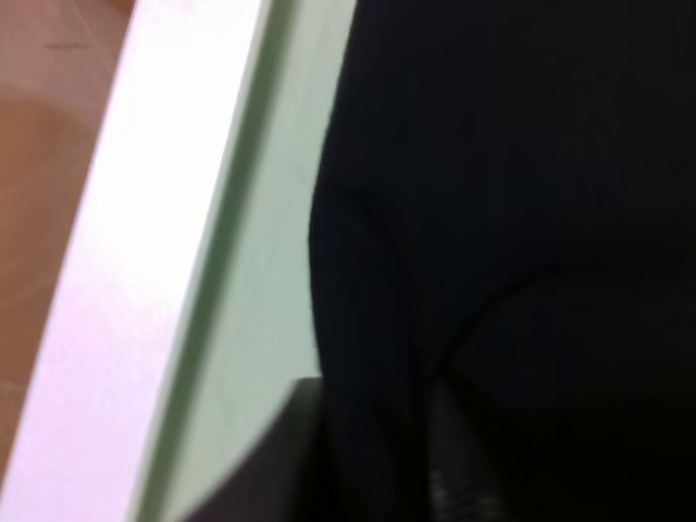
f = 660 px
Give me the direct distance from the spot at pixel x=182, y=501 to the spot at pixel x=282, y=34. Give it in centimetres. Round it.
15
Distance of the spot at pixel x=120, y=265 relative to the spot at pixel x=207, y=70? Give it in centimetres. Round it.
7
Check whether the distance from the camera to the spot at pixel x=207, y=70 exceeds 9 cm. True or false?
True
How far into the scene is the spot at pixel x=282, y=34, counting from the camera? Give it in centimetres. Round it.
21
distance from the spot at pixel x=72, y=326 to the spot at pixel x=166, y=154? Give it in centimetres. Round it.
6
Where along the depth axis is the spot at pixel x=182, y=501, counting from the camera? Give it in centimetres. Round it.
20
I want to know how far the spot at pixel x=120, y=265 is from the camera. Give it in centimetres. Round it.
21
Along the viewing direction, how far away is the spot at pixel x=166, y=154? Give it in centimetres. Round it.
21
